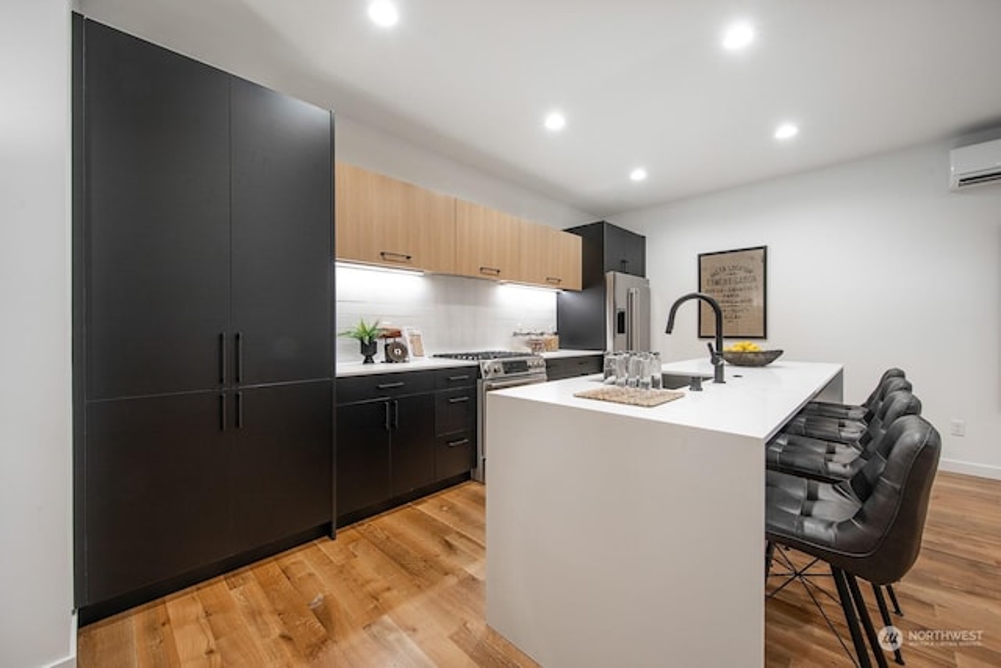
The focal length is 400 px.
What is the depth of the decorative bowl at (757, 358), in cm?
252.9
